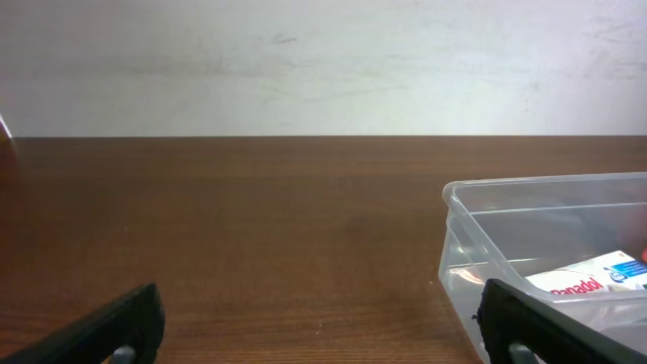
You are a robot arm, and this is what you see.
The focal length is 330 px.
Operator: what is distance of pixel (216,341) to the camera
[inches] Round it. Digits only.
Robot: 10
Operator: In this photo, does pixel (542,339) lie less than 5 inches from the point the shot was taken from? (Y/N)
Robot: Y.
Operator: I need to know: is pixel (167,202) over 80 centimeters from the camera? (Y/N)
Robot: N.
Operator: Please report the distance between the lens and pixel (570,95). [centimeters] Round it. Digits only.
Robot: 60
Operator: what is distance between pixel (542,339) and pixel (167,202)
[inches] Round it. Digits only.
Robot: 18
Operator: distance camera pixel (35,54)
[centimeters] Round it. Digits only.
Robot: 56
